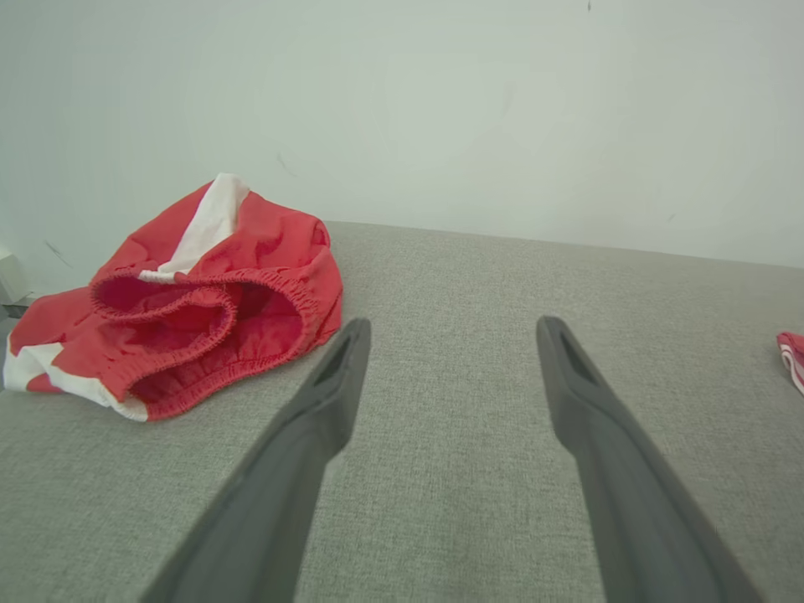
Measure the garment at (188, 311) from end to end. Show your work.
Real size ≈ 20.3 cm
Endpoints: (64, 391), (323, 225)
Apparent size = √((323 - 64)² + (391 - 225)²) = 308 px
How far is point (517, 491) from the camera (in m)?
0.195
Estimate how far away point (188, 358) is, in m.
0.218
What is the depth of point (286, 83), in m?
0.541
